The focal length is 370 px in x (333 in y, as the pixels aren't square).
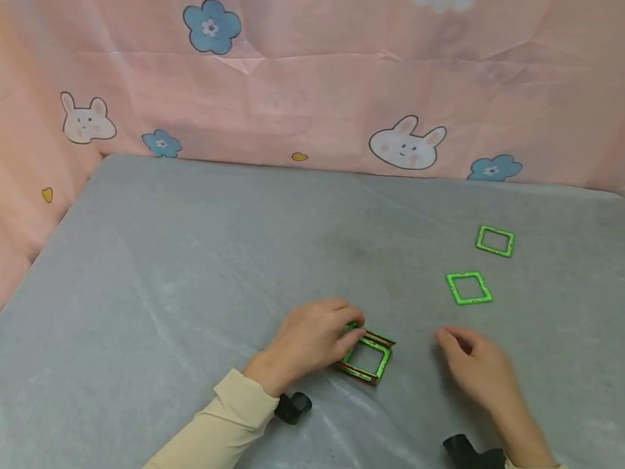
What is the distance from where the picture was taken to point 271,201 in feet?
2.238

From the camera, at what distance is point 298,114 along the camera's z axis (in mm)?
611

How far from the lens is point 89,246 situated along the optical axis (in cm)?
61.0

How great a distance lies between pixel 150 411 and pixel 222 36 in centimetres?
58.6

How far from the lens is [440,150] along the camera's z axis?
2.165ft

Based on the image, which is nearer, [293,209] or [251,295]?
[251,295]

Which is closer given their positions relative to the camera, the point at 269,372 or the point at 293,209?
the point at 269,372

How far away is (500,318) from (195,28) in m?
0.648

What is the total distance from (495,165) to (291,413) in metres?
0.563

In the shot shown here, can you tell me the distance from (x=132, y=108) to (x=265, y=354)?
1.771 ft

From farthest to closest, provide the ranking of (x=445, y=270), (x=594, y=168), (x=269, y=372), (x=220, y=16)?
(x=594, y=168) > (x=445, y=270) > (x=220, y=16) > (x=269, y=372)

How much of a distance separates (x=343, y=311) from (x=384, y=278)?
0.164 meters

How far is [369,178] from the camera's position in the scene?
71.8cm

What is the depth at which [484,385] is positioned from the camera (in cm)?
41.3

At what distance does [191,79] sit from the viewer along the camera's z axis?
1.909ft

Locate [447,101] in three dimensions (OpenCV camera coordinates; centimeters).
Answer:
(21.3, -23.3, 58.5)

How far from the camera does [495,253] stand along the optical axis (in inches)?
24.26

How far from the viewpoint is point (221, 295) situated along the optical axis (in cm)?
56.3

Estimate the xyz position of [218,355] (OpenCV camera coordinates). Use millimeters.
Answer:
(-132, 188, 515)

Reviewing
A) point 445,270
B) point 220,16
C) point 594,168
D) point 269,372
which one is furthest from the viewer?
point 594,168

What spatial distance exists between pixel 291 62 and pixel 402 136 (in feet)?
0.754

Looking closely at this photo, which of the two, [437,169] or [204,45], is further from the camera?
[437,169]

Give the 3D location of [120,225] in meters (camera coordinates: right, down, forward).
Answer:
(-0.346, -0.017, 0.636)
